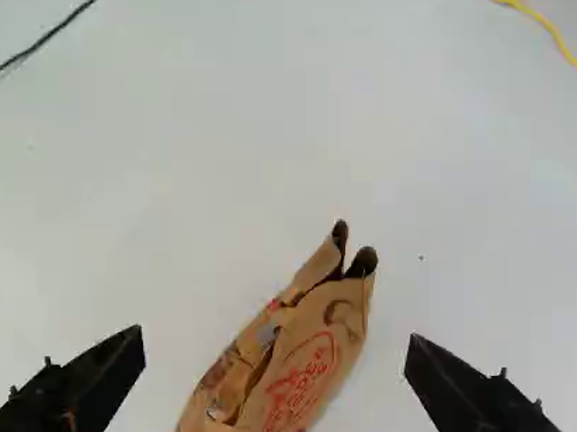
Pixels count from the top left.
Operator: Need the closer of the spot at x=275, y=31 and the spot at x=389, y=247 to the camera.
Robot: spot at x=389, y=247
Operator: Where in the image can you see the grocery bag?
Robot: x=287, y=396
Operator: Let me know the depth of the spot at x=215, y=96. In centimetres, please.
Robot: 83.3
